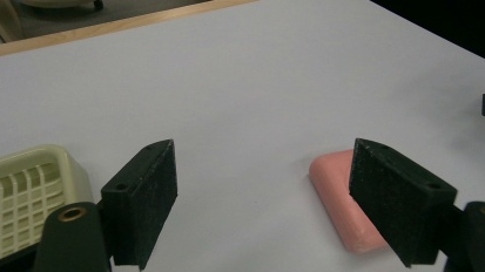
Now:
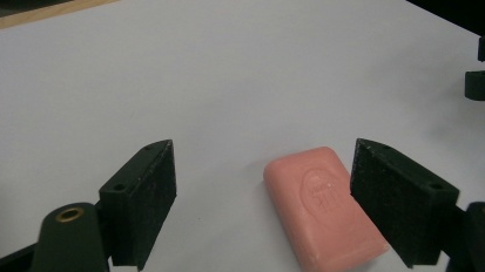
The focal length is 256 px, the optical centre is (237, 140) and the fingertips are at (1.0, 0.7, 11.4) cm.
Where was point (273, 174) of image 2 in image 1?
[319, 167]
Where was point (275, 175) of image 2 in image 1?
[321, 168]
